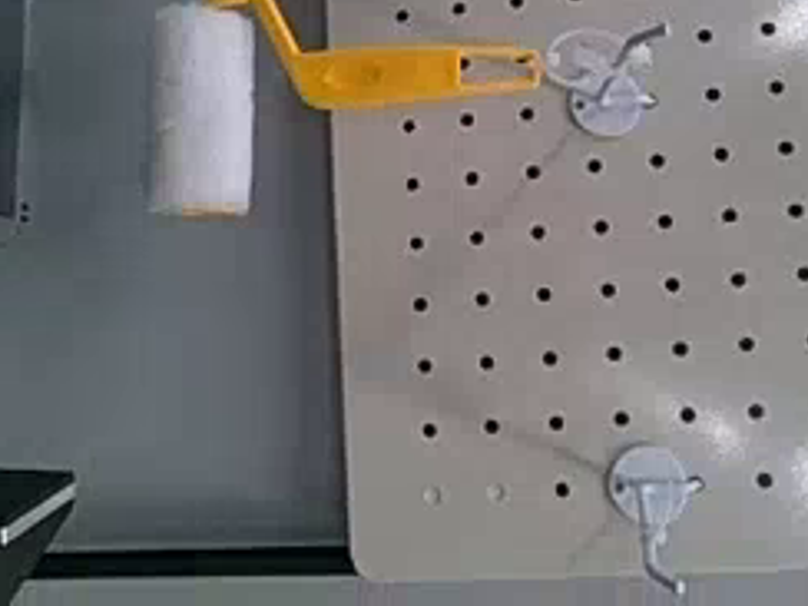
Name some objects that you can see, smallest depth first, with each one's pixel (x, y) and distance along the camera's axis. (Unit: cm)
1. white wall hook: [647, 481], 31.1 cm
2. white wall hook: [604, 74], 34.2 cm

